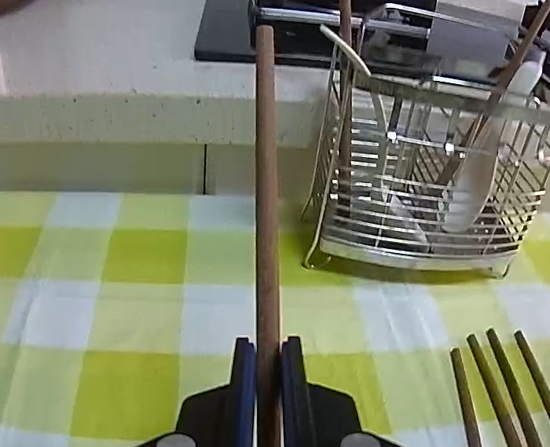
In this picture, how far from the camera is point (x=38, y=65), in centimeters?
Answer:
~36.2 centimeters
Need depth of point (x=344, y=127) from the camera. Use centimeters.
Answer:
~28.5 centimeters
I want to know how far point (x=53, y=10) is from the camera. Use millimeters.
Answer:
~524 millimeters
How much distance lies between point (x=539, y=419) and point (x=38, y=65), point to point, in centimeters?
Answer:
~45.8 centimeters
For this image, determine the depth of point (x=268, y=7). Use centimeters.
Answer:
~50.3 centimeters
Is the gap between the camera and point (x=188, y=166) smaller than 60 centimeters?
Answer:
Yep
